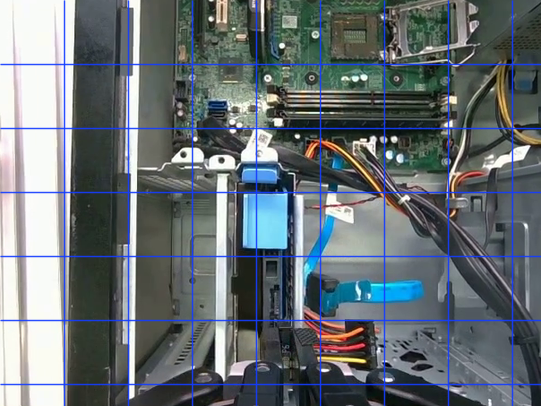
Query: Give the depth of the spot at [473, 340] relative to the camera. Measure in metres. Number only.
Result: 0.288
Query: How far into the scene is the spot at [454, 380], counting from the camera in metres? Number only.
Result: 0.233
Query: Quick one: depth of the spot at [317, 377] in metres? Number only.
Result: 0.106
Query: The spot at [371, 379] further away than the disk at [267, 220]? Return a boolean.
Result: false
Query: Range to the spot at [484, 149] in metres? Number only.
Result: 0.324
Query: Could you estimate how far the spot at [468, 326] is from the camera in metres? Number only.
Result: 0.296
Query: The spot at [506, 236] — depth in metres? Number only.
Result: 0.252
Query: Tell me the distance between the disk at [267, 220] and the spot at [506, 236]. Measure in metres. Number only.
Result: 0.188
